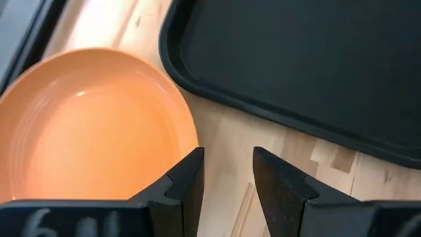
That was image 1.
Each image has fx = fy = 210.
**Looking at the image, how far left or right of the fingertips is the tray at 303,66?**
Right: 9.6 centimeters.

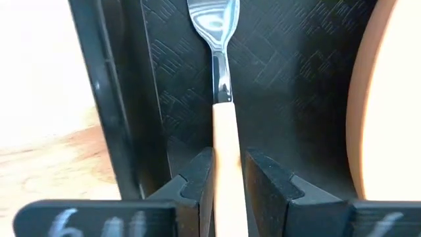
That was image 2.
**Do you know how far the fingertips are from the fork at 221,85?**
3.7 centimeters.

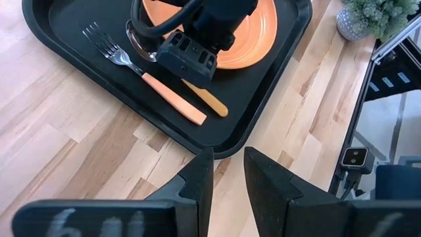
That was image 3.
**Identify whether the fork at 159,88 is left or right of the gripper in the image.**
Left.

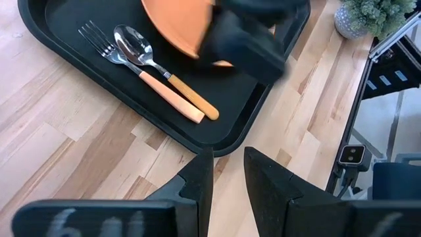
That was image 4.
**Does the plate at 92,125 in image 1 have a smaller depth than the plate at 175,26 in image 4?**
Yep.

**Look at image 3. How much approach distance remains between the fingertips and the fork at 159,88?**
21.1 centimeters.

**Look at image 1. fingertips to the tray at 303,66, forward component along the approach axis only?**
16.0 centimeters.

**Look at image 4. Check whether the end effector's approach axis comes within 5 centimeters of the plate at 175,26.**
Nope.

